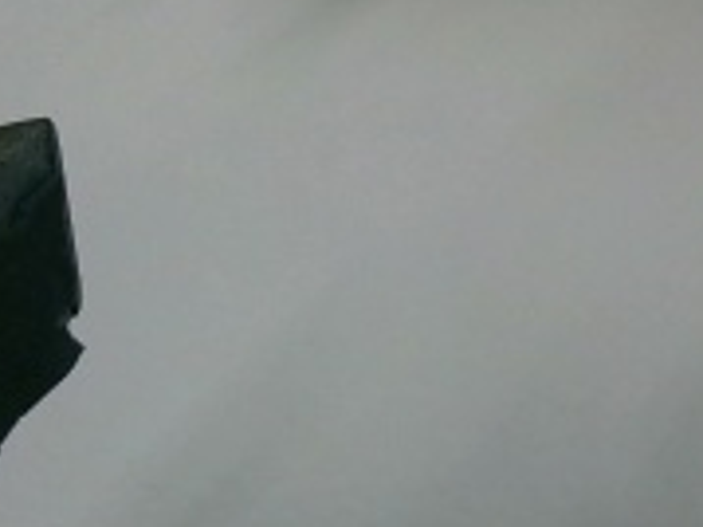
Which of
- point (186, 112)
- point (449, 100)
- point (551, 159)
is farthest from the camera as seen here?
point (186, 112)

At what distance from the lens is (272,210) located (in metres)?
0.22

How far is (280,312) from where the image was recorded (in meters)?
0.19

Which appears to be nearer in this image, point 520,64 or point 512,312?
point 512,312

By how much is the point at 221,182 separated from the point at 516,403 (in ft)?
0.34

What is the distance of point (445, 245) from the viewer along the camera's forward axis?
0.640ft

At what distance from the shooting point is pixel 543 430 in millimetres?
159

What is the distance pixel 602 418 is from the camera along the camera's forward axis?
0.517ft

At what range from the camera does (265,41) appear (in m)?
0.27

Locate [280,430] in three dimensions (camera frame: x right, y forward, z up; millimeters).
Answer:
(-14, 173, -33)

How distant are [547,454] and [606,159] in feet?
0.26

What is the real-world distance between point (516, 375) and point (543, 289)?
0.073 feet

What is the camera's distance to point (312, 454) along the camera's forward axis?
168 millimetres

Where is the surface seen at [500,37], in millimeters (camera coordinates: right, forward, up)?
(44, 245, 66)

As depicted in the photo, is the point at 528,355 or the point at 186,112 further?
the point at 186,112

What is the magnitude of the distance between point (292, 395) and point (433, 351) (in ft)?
0.10

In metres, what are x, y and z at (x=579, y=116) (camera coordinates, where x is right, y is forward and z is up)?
(0.059, 0.214, 0.038)

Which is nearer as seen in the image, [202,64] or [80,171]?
[80,171]

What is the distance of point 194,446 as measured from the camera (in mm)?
175

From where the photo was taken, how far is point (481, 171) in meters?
0.21

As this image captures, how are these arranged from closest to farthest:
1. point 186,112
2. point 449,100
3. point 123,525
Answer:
point 123,525
point 449,100
point 186,112

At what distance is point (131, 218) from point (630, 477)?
0.461 feet
